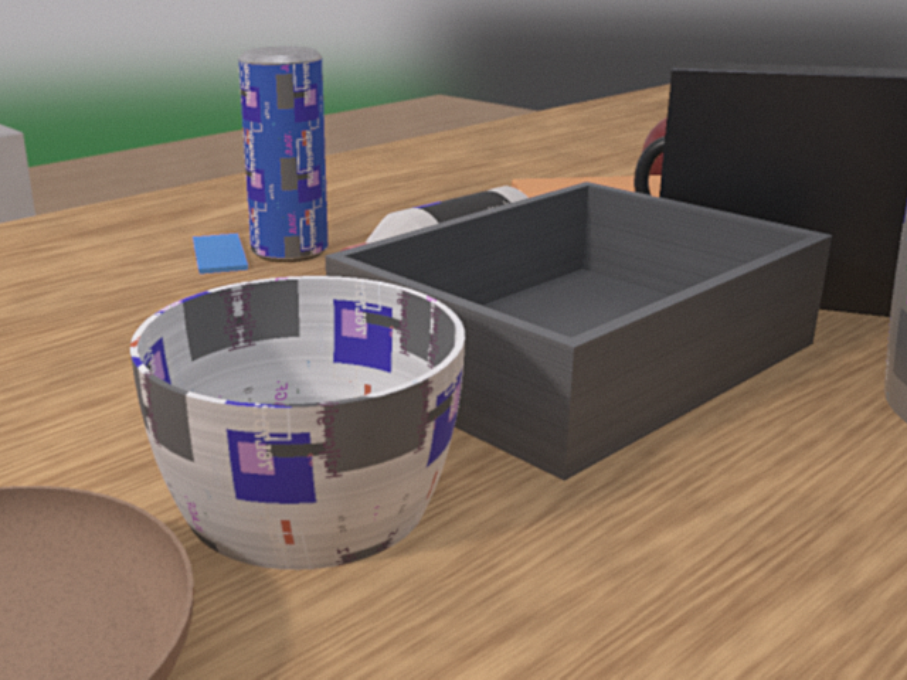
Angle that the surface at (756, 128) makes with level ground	90°
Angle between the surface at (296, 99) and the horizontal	90°
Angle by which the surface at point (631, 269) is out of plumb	0°
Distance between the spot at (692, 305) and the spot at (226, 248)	34.9 centimetres
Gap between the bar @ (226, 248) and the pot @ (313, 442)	22.6 centimetres
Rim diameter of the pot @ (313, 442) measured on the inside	11.8 centimetres
